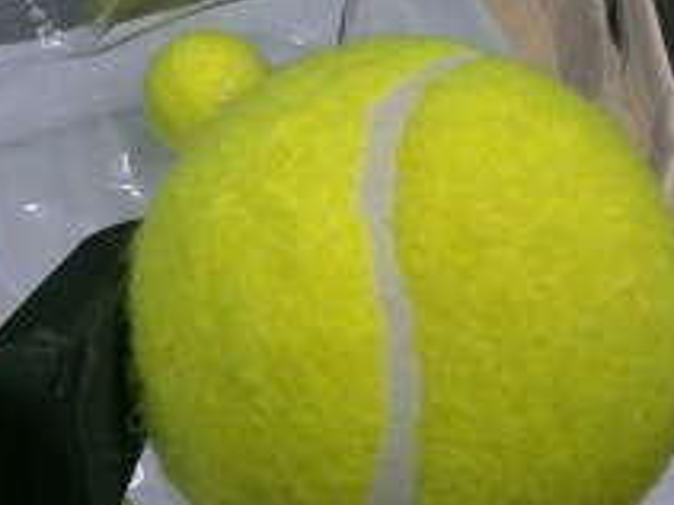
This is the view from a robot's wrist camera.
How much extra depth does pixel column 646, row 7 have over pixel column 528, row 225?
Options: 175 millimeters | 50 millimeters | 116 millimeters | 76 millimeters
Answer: 116 millimeters
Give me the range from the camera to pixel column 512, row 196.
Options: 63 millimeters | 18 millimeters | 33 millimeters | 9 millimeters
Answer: 63 millimeters
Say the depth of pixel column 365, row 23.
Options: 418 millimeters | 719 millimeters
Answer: 418 millimeters
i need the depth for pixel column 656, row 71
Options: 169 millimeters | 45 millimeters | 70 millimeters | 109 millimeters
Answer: 169 millimeters
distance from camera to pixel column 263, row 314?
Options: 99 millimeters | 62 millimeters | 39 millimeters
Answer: 62 millimeters
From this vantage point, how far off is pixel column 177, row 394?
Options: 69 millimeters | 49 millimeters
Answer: 69 millimeters
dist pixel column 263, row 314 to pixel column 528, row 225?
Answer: 25 millimeters
